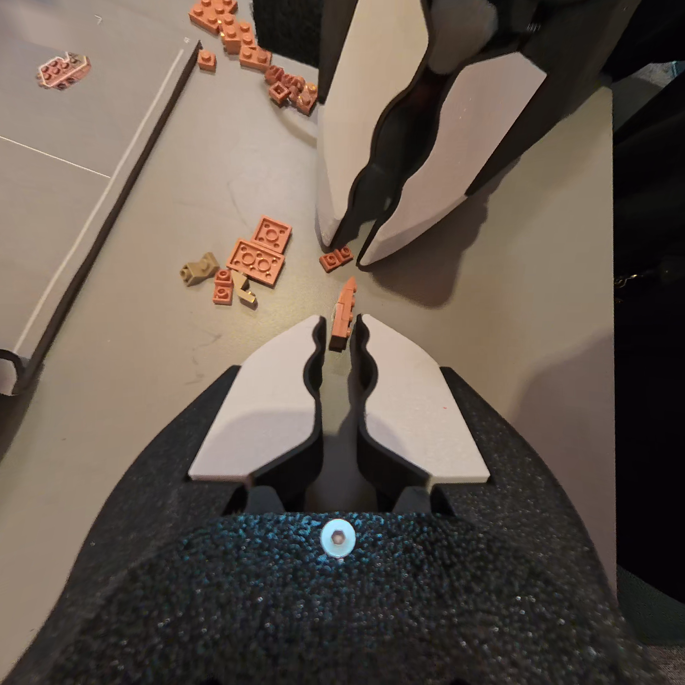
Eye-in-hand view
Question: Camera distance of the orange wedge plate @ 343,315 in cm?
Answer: about 13.3 centimetres

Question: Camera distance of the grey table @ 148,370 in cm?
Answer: about 12.9 centimetres

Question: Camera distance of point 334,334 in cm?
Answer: about 13.0 centimetres

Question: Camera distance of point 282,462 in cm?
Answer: about 6.5 centimetres

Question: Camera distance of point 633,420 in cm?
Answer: about 17.0 centimetres

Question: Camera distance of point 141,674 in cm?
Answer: about 3.6 centimetres

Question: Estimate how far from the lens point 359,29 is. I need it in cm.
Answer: about 9.5 centimetres

